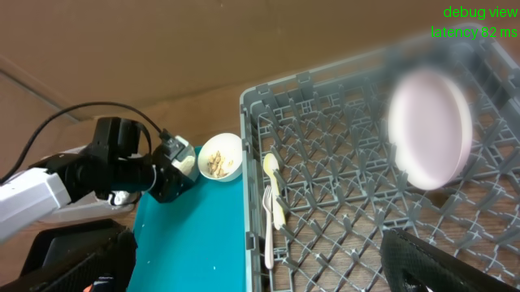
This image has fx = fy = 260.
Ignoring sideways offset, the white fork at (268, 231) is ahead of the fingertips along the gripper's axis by 31.5 cm.
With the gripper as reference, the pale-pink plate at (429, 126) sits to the right.
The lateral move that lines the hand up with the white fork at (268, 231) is 1.8 cm to the right.
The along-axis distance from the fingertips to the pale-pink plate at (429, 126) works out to 32.0 cm.
